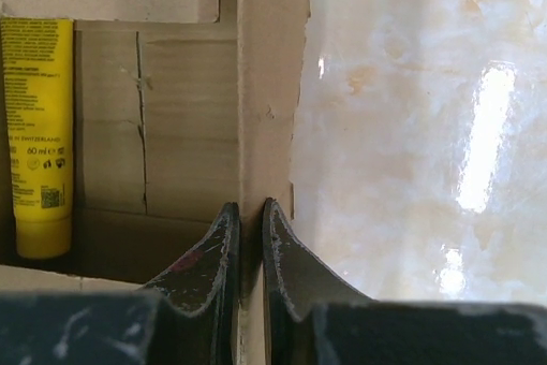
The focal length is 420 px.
Of the two candidates, the box located at x=208, y=90 and the yellow bottle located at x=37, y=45, the one nearest the TCP is the box.
